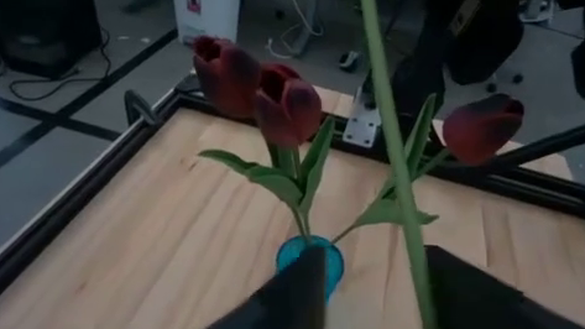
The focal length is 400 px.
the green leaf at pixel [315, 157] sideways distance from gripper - left by 3 cm
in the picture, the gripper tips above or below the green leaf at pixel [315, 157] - below
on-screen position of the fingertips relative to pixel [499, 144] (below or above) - below
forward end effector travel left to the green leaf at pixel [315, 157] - 15 cm
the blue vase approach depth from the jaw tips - 26 cm
